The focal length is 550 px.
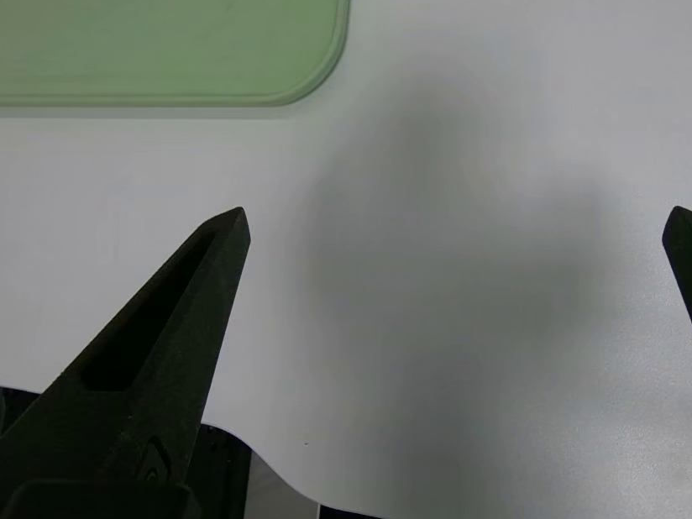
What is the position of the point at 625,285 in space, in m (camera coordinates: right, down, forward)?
(0.106, 0.010, 0.196)

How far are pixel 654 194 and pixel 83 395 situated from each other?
0.196m

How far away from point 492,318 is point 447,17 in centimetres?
12.9

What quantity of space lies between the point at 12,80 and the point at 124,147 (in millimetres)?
83

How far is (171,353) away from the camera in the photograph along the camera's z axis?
0.274 feet

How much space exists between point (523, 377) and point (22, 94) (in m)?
0.290

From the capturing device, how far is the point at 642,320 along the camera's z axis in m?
0.193

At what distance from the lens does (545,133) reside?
0.688 ft

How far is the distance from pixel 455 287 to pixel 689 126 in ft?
0.355

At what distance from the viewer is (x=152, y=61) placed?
0.276m

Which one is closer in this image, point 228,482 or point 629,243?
point 629,243

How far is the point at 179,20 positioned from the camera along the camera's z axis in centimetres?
27.2

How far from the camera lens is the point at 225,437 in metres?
0.254

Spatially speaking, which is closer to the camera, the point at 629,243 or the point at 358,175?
the point at 629,243

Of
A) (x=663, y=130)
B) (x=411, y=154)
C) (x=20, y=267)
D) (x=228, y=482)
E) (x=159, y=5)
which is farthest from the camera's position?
(x=20, y=267)

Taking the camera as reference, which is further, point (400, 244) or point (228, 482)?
point (228, 482)

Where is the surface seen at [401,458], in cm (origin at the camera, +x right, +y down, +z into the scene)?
(2.3, 8.1, 22.2)

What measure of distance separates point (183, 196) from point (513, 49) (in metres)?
0.164

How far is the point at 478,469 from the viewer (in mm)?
211

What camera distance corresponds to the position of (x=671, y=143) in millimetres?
193

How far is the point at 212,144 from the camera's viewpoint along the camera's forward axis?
0.264m

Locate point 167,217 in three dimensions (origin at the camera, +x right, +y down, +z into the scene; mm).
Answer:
(-84, -20, 269)

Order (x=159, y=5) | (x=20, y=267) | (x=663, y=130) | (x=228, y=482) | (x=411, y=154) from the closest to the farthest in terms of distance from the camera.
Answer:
(x=663, y=130)
(x=411, y=154)
(x=228, y=482)
(x=159, y=5)
(x=20, y=267)
